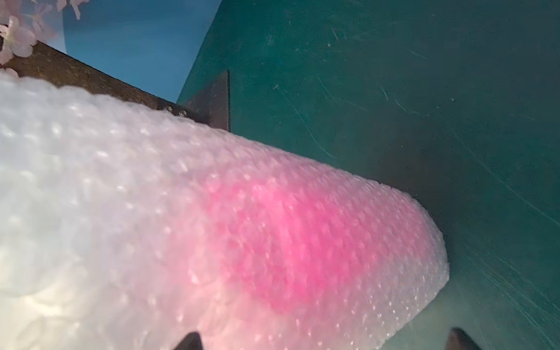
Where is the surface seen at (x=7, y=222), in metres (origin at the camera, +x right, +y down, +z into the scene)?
(-0.065, 0.011, 0.088)

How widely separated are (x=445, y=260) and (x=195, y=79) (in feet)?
1.618

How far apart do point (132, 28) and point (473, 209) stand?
555 mm

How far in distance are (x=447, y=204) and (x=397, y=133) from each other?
0.254 feet

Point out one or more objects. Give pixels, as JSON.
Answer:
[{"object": "wrap", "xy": [16, 246]}]

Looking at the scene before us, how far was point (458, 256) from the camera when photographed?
243 millimetres

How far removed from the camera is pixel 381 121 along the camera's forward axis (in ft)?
1.040

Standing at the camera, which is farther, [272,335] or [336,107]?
[336,107]

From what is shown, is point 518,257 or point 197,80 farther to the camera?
point 197,80

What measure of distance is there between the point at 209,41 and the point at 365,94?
35.6 centimetres

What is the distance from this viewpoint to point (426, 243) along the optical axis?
0.697 ft

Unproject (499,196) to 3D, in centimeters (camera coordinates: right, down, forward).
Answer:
(16.2, 1.5, 23.3)

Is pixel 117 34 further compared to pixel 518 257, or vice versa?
pixel 117 34

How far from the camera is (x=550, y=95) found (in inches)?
8.82

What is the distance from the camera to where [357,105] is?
0.341 meters

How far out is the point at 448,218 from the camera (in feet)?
0.833

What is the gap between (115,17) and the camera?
54.9cm

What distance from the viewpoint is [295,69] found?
42.0cm
